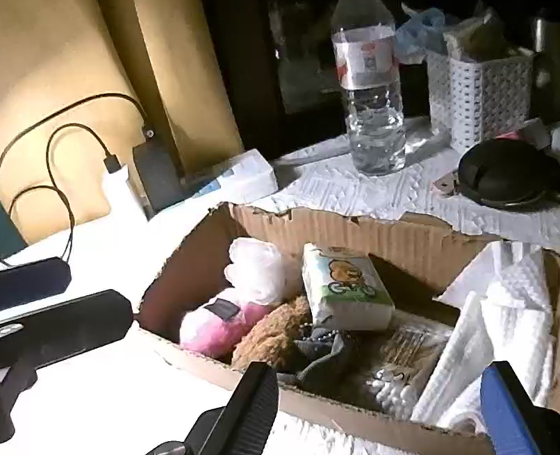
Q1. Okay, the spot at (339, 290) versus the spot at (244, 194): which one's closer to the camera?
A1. Looks like the spot at (339, 290).

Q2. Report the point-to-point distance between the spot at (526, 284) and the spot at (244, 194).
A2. ~30.8 centimeters

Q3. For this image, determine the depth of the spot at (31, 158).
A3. About 42.2 centimeters.

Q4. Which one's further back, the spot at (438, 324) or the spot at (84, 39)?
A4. The spot at (84, 39) is further away.

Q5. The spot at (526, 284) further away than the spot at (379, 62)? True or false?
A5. False

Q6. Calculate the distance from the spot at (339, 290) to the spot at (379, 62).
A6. Best guess: 24.3 centimeters.

